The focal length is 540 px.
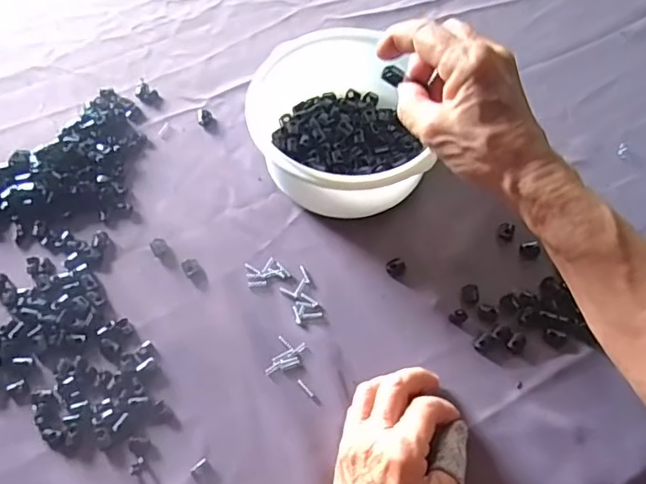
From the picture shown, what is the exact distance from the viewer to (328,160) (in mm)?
485

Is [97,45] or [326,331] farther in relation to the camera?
[97,45]

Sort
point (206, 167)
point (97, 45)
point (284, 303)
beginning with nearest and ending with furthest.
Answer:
point (284, 303), point (206, 167), point (97, 45)

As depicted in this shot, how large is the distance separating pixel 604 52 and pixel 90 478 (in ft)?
1.96

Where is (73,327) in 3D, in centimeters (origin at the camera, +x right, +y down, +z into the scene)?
(-19.2, 6.6, 41.9)

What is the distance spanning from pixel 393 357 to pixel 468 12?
1.300ft

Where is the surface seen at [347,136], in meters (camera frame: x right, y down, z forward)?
(0.022, -0.096, 0.496)

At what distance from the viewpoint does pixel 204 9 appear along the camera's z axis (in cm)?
58.9

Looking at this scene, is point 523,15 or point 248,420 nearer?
point 248,420

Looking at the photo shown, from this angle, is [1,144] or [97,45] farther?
[97,45]

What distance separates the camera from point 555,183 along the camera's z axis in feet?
0.96

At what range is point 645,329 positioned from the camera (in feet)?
0.93

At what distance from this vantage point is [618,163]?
19.85 inches

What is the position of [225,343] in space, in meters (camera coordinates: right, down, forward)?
(-0.075, 0.078, 0.419)

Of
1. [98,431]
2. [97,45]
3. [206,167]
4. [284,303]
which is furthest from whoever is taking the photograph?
[97,45]

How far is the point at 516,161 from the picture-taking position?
298mm

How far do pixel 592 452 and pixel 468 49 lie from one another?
0.29m

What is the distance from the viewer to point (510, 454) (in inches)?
15.27

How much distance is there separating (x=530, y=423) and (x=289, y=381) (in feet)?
0.59

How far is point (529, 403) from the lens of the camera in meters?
0.41

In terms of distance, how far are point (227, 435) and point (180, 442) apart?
34mm

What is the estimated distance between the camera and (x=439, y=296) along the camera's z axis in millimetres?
442
